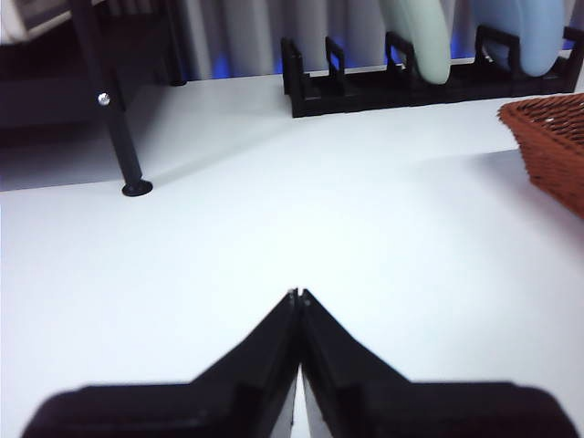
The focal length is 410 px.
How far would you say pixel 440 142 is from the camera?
18.53 inches

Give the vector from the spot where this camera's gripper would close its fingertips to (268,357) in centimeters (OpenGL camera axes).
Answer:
(-0.6, -0.2, 4.5)

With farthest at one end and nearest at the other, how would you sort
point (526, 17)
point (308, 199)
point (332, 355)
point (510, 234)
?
point (526, 17) → point (308, 199) → point (510, 234) → point (332, 355)

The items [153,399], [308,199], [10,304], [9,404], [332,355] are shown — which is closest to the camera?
[153,399]

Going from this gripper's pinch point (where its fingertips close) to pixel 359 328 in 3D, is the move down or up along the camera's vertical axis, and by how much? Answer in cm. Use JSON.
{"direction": "down", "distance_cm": 4.0}

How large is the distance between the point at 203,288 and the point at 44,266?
0.130 meters

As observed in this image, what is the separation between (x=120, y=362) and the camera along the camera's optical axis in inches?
9.46

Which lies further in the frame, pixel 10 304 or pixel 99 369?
pixel 10 304

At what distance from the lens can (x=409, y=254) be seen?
0.310 meters

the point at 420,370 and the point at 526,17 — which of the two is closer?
the point at 420,370

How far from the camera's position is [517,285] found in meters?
0.279

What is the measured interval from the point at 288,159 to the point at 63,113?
21.4cm

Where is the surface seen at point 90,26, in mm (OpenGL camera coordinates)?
(-158, 146, -316)

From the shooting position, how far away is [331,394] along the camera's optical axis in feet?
0.250

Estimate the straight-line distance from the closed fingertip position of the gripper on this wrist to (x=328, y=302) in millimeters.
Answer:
144

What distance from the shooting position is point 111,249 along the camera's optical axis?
0.329 metres

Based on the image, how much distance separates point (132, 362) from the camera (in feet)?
0.788

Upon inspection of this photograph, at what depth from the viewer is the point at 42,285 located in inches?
11.74

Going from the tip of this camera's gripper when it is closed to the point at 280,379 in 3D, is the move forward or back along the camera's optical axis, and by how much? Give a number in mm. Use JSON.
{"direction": "back", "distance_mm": 42}

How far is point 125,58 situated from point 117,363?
28.2 centimetres

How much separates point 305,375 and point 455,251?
23.4 centimetres

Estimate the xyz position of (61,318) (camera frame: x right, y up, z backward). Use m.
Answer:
(-0.154, -0.064, -0.271)

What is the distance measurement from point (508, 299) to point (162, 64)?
64.3 cm

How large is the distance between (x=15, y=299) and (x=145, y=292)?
8.9 cm

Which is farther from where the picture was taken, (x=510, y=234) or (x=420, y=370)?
(x=510, y=234)

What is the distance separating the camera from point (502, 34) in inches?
22.88

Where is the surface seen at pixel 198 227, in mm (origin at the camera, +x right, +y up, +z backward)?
(-85, -7, -350)
